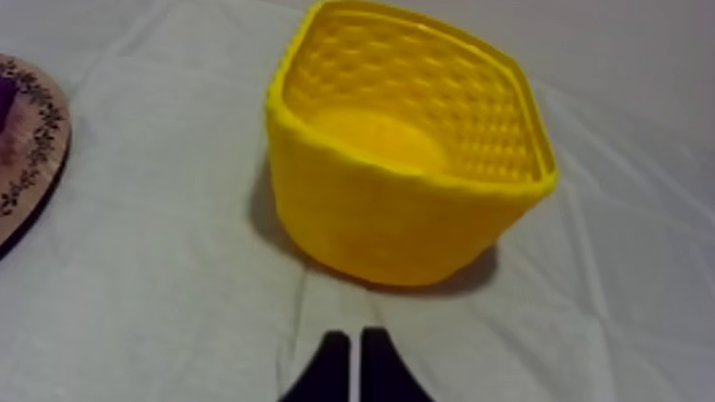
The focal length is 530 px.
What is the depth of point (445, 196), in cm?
27.1
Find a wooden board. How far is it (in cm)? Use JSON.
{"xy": [7, 181], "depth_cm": 30.1}
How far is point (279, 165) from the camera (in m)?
0.29
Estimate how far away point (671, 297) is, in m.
0.42
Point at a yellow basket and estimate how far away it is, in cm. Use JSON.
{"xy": [394, 193], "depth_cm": 27.2}
